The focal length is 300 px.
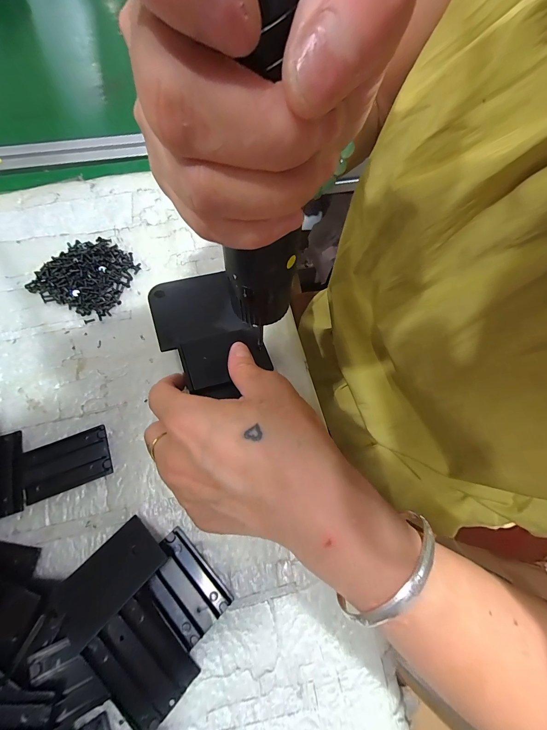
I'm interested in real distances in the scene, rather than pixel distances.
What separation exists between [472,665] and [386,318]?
179mm

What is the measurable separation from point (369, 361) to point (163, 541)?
0.21 meters

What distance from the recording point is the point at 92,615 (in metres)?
0.16

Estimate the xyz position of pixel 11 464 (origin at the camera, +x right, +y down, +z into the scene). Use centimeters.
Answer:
(-17.9, 6.8, 20.4)

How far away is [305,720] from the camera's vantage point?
0.522ft

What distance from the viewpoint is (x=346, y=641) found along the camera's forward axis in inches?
6.81

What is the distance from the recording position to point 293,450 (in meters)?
0.13

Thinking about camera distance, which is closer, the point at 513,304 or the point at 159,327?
the point at 513,304

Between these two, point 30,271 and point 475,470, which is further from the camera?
point 30,271

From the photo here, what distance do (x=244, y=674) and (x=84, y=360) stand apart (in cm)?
23.4

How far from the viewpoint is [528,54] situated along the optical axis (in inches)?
4.41

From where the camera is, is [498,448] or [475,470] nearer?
[498,448]

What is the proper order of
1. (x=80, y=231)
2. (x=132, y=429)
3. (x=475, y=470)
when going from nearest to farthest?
(x=475, y=470) < (x=132, y=429) < (x=80, y=231)

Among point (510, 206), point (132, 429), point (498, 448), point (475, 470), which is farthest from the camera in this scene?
point (132, 429)

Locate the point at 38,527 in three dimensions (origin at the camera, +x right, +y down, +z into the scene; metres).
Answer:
(-0.151, 0.105, 0.192)

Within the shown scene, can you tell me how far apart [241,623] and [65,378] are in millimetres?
208

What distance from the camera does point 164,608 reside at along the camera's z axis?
0.569ft

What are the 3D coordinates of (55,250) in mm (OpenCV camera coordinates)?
(-201, -106, 275)

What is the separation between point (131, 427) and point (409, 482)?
0.26 meters

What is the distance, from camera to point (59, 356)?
0.780ft

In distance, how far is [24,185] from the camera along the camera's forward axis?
0.32 metres

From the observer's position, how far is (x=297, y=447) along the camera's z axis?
129 mm

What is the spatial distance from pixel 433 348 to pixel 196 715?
0.24m
